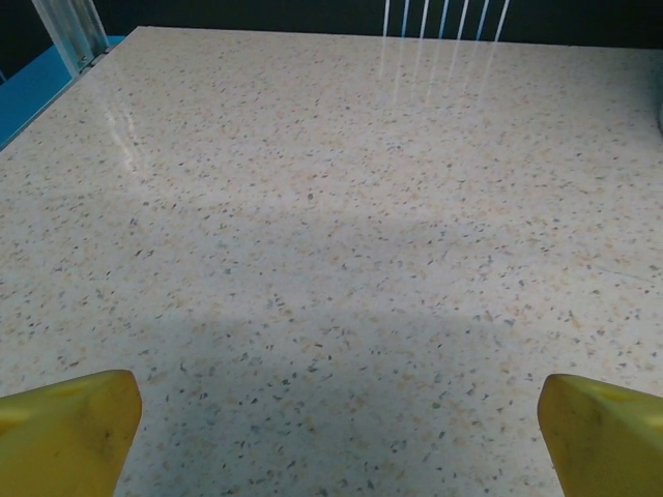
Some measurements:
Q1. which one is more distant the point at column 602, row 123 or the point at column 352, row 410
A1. The point at column 602, row 123.

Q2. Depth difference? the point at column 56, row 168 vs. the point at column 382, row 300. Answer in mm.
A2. 69 mm.

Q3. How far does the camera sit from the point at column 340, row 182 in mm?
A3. 253 mm.

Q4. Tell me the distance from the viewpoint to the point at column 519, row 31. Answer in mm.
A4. 391 mm.

